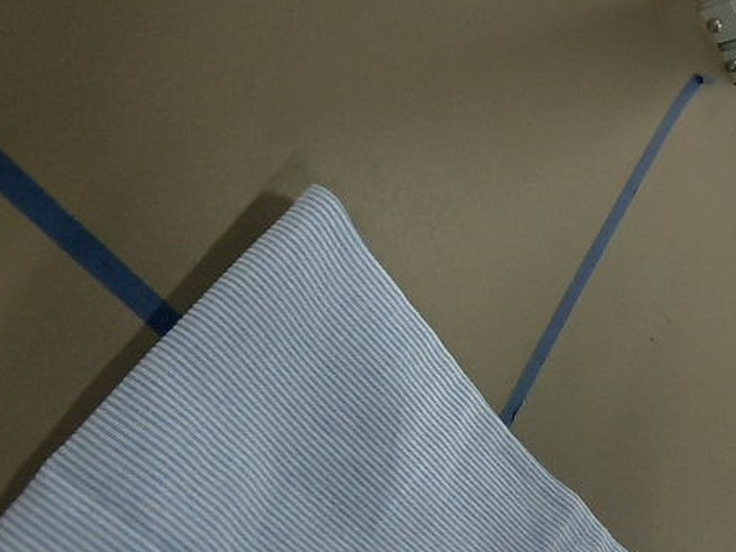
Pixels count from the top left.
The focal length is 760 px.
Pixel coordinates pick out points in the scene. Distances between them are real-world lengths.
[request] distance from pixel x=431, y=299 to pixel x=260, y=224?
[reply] 8.8 centimeters
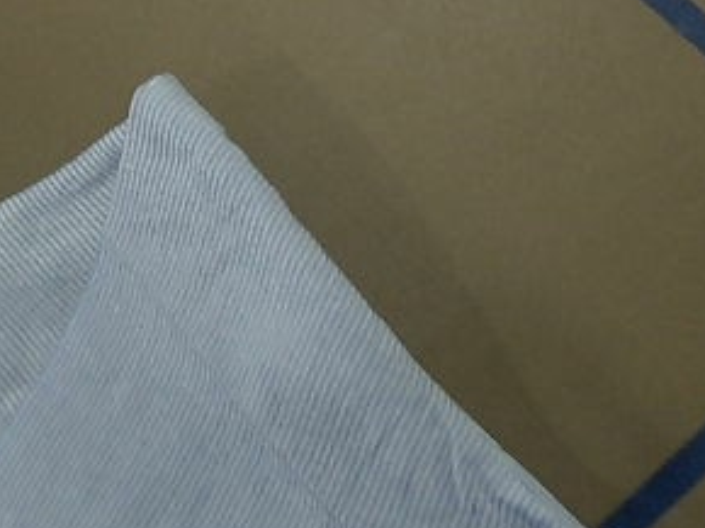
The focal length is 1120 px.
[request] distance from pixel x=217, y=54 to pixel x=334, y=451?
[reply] 14.6 centimeters
